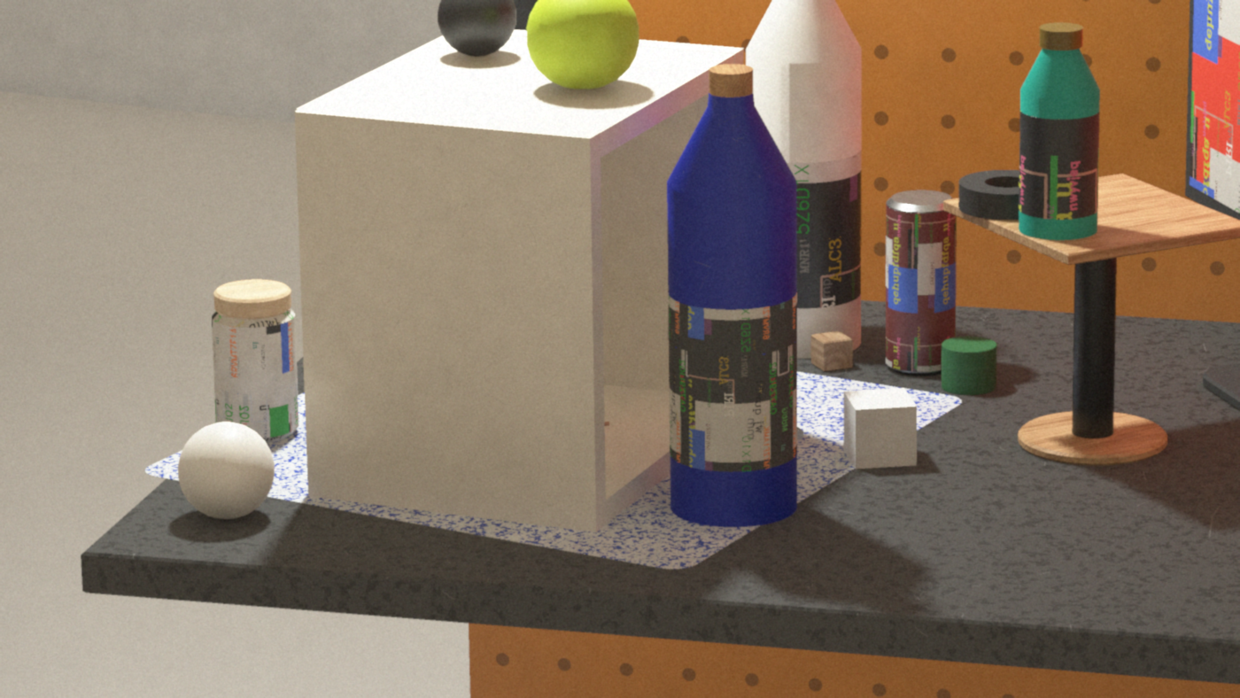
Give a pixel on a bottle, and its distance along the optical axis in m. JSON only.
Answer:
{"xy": [1059, 140], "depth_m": 3.106}

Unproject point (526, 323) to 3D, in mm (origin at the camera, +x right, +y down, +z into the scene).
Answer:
(-63, -17, 3049)

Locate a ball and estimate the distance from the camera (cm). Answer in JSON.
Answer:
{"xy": [226, 470], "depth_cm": 307.2}

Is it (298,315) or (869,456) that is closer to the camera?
(869,456)

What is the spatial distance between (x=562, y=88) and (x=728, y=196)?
0.600ft

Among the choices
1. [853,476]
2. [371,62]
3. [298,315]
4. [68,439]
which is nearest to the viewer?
[853,476]

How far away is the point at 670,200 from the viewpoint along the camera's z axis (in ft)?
9.979

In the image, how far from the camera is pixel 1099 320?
320.4cm

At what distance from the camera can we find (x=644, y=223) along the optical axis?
3.289 metres

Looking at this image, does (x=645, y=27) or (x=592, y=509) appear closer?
(x=592, y=509)

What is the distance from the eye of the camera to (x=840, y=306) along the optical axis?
11.329 ft

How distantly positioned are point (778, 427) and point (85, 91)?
3.972 meters

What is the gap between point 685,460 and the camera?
10.107 feet

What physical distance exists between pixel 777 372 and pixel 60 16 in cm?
398.5

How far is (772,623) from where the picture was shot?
293.2 centimetres

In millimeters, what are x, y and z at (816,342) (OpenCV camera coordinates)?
(149, -5, 3427)

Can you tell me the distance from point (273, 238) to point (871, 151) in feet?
7.976

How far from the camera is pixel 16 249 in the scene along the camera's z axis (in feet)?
19.992

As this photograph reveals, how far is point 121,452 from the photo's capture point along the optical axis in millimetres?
5238
